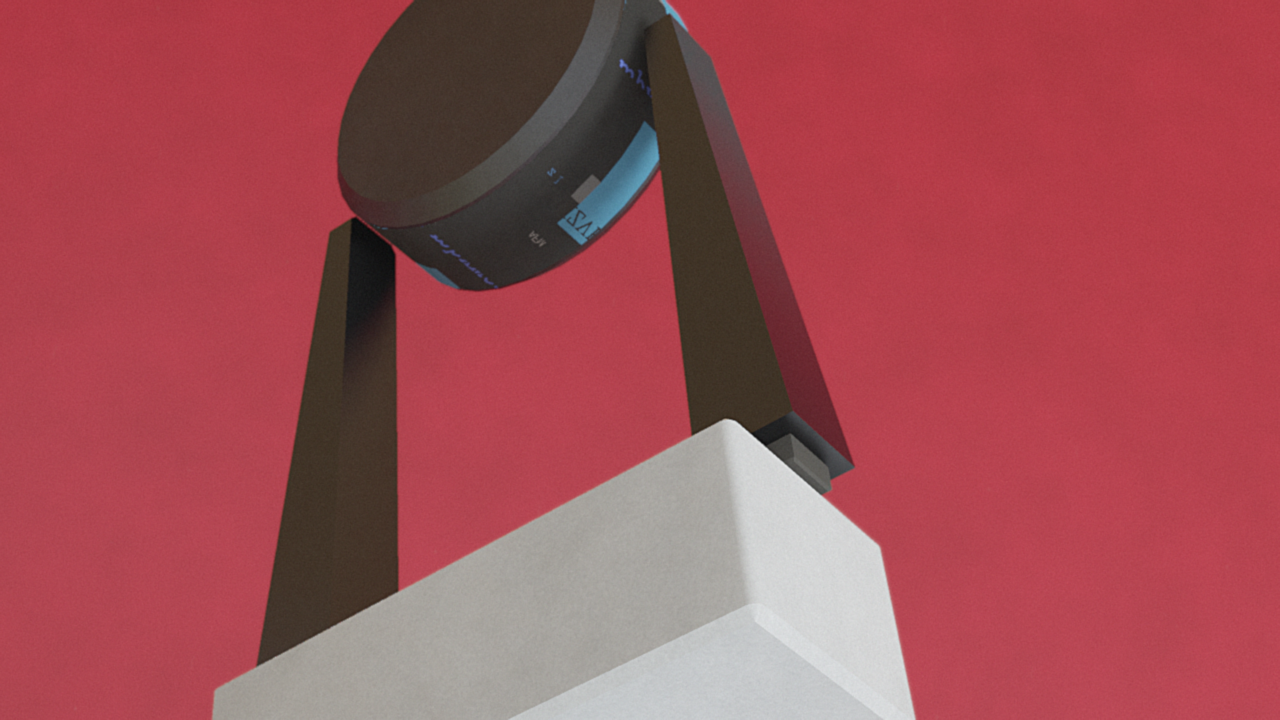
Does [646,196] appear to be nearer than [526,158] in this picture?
No

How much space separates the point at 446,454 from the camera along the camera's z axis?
1156 millimetres

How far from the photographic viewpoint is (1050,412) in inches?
48.16

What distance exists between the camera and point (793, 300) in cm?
35.5

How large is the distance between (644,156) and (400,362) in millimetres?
789

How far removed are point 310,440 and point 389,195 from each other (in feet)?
0.189

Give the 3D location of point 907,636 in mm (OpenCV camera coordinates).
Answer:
(162, 167, 1136)

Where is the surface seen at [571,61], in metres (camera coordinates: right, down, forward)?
(-0.015, -0.063, 0.398)

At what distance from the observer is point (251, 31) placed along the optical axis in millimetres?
1290

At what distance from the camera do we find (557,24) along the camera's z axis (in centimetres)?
40.9

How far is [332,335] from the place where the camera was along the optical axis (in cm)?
41.6

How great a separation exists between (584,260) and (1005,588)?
1.123ft

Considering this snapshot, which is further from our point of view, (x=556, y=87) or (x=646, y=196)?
(x=646, y=196)

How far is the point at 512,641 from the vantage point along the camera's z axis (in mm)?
305

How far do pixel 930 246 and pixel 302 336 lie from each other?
0.424 metres

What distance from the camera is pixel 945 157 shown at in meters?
1.311
